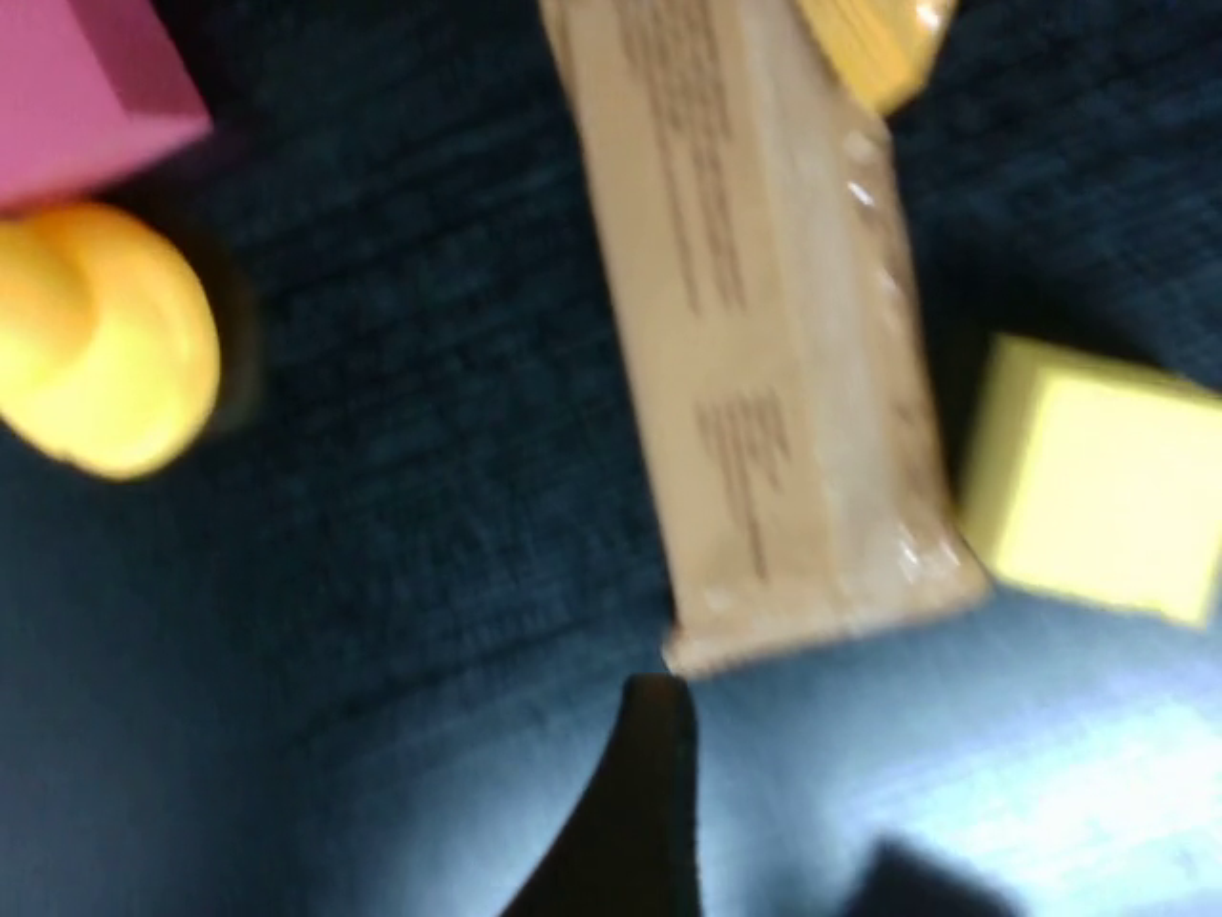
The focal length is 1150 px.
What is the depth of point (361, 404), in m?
0.227
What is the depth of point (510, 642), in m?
0.234
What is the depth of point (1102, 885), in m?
0.232
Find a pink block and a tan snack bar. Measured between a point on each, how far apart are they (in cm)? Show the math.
Pink block: at (79, 86), depth ≈ 18.8 cm
Tan snack bar: at (764, 325), depth ≈ 20.1 cm
Difference in the image plane ≈ 11.9 cm
Depth difference = 20.1 - 18.8 = 1.3 cm
Distance = √(difference in the image plane² + depth difference²) = √(11.9² + 1.3²) = 12.0 cm
